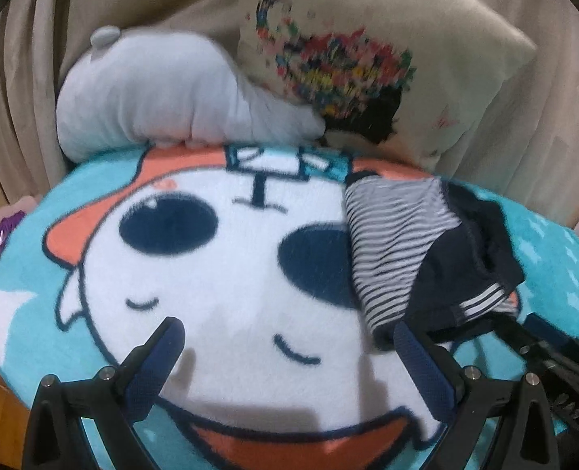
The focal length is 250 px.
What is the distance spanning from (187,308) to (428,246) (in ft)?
0.59

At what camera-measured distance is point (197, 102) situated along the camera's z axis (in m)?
0.26

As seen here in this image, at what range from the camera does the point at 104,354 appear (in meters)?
0.12

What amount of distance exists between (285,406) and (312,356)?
3.7 cm

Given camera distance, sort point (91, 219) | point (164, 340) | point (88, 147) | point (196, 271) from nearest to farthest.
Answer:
1. point (164, 340)
2. point (196, 271)
3. point (91, 219)
4. point (88, 147)

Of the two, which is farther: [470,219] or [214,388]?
[470,219]

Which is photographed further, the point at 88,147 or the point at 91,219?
the point at 88,147

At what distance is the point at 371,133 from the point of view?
288 mm

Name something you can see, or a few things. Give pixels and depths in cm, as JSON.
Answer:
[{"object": "pants", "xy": [421, 249], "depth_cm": 16.4}]

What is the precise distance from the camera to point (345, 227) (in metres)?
0.23

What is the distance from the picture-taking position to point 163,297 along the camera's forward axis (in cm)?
16.2

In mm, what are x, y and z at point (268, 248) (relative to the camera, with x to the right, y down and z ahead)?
(-17, 11, 206)

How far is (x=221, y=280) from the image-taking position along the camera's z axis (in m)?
0.18

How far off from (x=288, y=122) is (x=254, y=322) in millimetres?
254

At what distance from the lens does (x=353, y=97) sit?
248 millimetres

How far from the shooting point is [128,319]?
0.475 feet

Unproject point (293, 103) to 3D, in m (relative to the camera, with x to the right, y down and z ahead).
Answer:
(0.005, -0.170, 0.290)

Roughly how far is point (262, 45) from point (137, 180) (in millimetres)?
227
